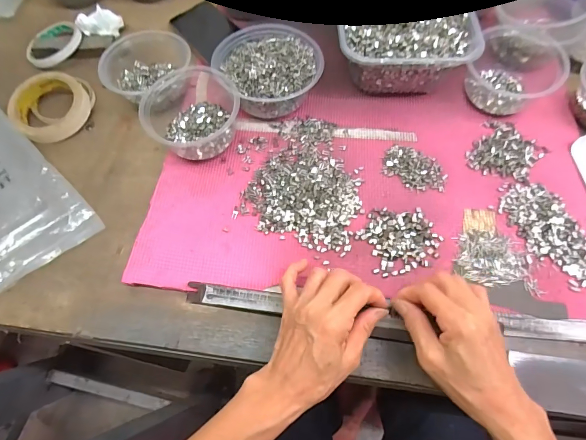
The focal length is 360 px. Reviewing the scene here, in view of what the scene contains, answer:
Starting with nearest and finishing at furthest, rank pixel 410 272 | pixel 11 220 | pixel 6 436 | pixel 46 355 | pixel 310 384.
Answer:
pixel 310 384, pixel 410 272, pixel 11 220, pixel 6 436, pixel 46 355

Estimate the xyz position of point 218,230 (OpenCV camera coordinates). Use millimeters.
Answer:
(-85, 12, 414)

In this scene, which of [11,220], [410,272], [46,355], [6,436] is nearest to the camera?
[410,272]

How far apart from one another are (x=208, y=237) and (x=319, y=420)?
1.020ft

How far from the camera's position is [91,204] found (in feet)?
1.434

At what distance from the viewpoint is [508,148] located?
0.445 meters

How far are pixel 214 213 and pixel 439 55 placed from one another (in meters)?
0.333

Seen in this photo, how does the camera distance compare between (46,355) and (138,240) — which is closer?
(138,240)

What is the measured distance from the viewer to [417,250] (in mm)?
395

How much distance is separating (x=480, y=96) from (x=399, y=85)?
11.1 cm

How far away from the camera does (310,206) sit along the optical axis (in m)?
0.415

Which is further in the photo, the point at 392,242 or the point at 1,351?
the point at 1,351

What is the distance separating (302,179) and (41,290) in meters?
0.308

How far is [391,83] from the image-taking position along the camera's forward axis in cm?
47.2

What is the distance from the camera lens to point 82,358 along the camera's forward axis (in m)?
1.071

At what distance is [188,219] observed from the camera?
41.9 centimetres

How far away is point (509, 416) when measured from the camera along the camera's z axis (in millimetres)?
272

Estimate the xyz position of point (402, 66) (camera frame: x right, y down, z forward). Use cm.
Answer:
(13.3, -18.5, 44.0)

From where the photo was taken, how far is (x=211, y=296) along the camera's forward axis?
37.6 cm

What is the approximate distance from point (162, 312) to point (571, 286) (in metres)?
0.429

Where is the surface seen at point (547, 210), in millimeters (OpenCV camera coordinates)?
(289, -11, 411)

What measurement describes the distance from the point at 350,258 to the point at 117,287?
0.252m

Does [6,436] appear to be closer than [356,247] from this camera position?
No
